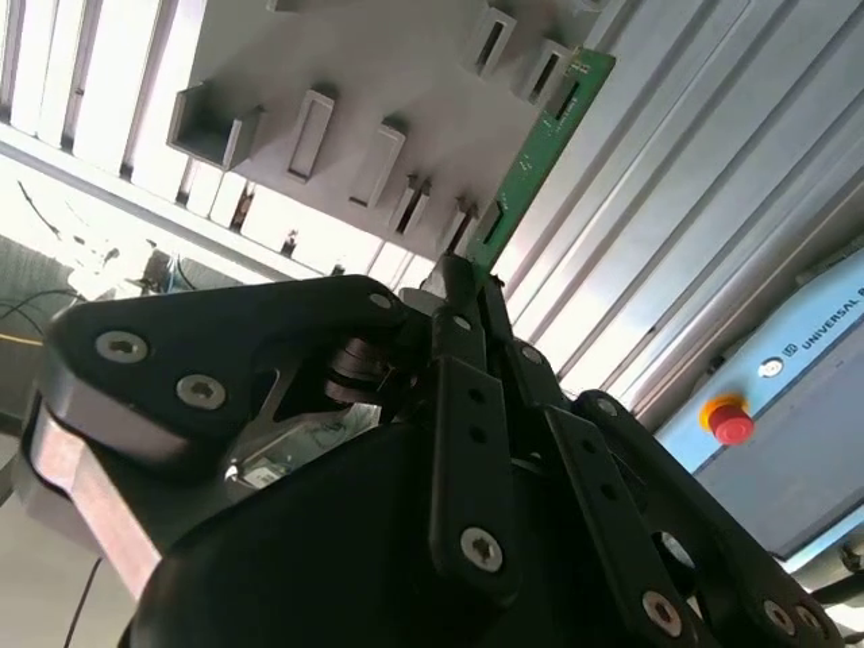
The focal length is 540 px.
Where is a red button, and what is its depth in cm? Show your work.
Location: (731, 424)
Endpoints: (715, 410), (746, 440)
Apparent span = √((746 - 715)² + (440 - 410)²) = 43 px
Physical span ≈ 3.2 cm
Distance from the camera = focal length × physical span / apparent span = 540 × 3.2 / 43 = 40.2 cm
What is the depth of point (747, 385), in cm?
39.6
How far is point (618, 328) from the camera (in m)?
0.419
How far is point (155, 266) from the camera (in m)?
1.296
